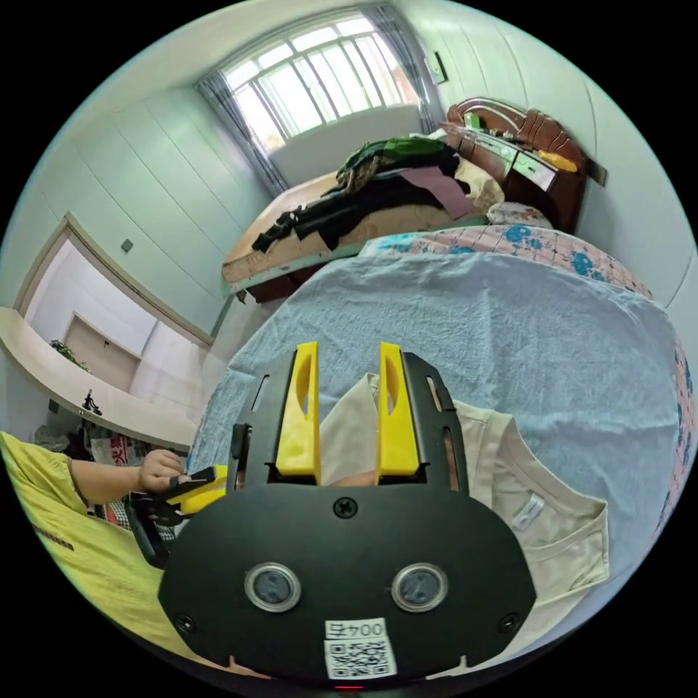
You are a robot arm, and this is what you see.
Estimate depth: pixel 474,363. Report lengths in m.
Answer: 0.328m
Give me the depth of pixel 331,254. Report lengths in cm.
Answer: 159.0cm
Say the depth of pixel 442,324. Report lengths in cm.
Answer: 38.6cm
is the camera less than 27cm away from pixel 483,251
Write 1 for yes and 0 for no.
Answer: 0
